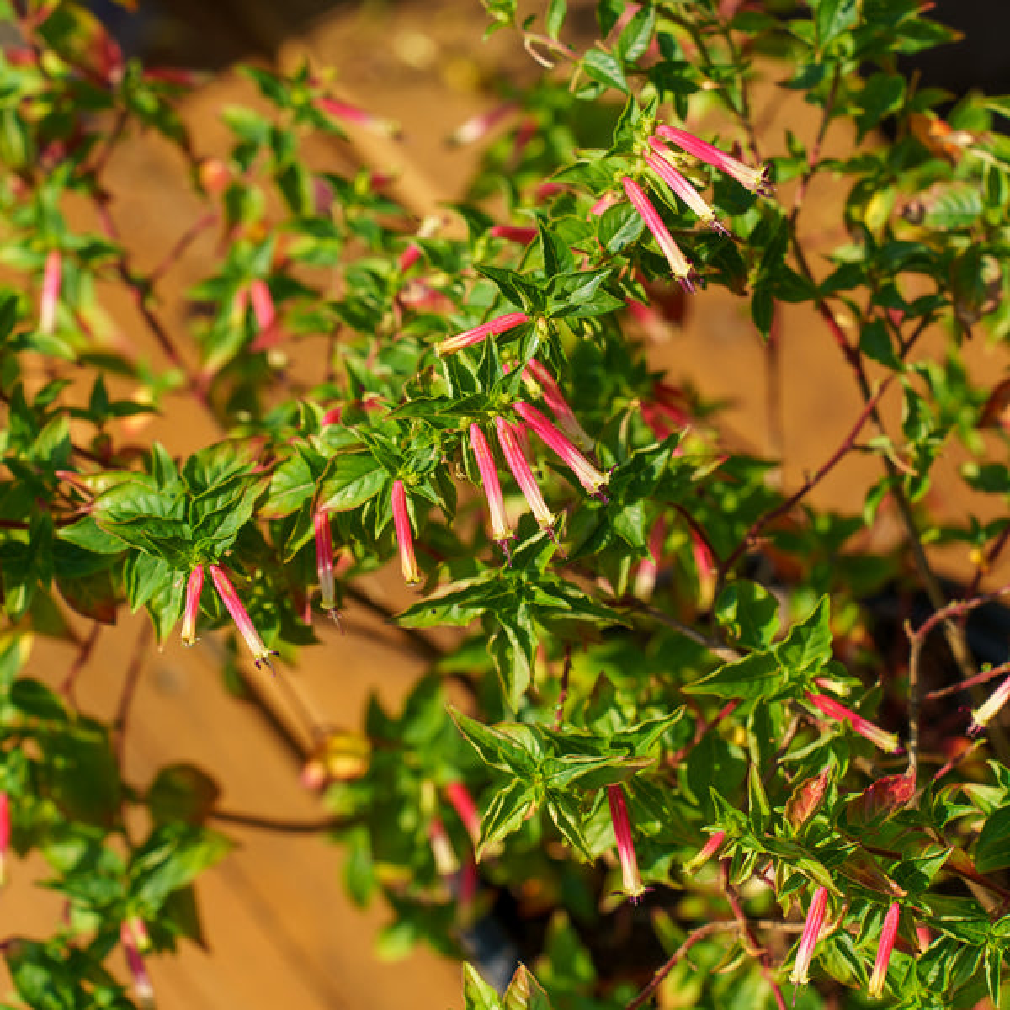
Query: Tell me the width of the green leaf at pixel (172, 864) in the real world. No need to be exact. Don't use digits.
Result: Fourteen millimetres.
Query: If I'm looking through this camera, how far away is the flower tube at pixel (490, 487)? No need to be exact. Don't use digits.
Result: Two hundred sixty-five millimetres.
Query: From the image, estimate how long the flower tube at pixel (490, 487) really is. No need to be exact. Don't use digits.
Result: Twenty-three millimetres.
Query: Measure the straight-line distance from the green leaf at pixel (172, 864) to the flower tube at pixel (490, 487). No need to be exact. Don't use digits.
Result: One hundred forty-four millimetres.
